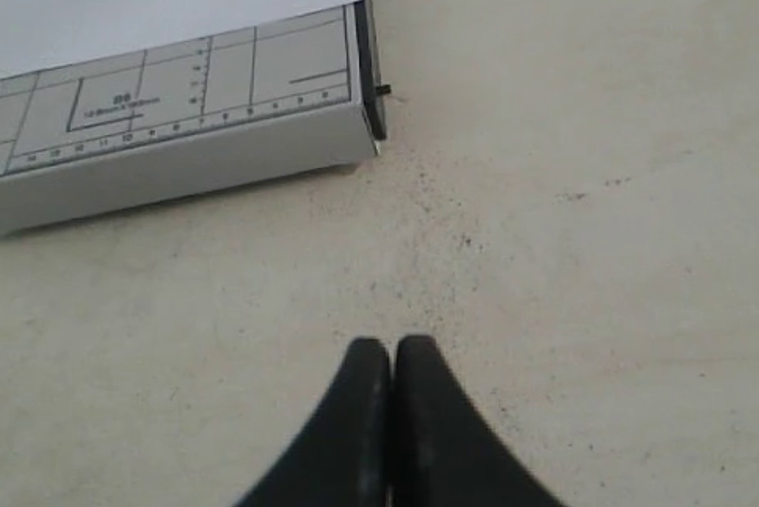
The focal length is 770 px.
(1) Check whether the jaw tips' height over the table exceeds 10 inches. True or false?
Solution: false
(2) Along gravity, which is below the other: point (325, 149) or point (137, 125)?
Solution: point (325, 149)
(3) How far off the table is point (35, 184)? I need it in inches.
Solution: approximately 1.2 inches
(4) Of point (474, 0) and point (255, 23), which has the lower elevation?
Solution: point (474, 0)
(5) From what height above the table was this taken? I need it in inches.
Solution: approximately 9.0 inches
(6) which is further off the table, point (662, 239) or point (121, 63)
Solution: point (121, 63)
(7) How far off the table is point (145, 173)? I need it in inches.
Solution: approximately 1.0 inches
